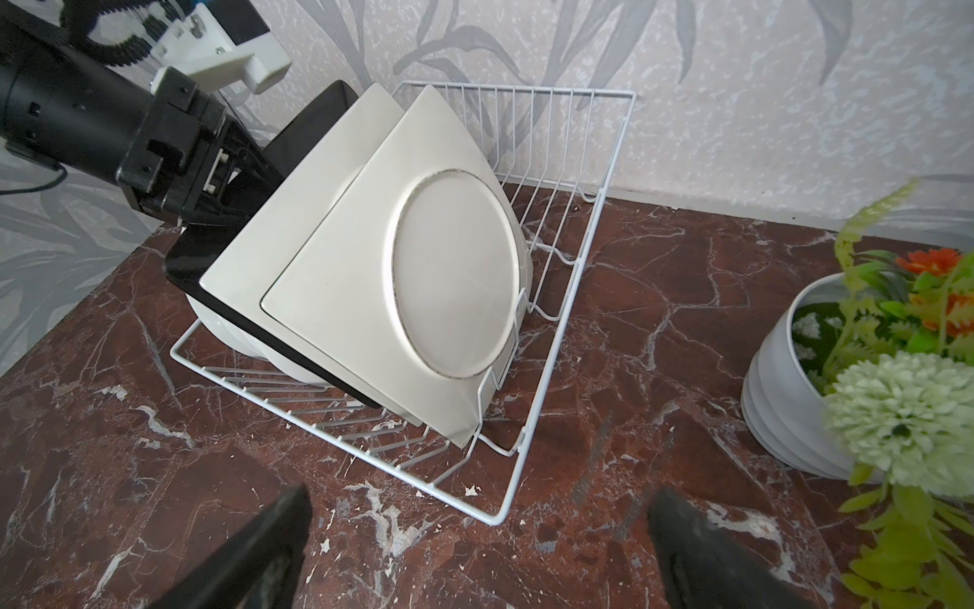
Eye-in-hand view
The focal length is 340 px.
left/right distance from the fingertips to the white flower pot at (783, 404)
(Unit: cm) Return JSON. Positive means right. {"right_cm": 22.1}
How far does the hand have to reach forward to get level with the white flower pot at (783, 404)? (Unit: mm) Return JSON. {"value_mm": 123}
